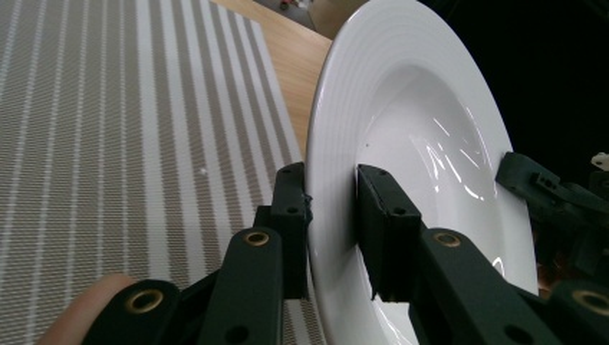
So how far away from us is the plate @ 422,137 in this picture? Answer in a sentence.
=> It's 187 mm away.
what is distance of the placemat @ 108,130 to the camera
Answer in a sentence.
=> It's 207 mm away.
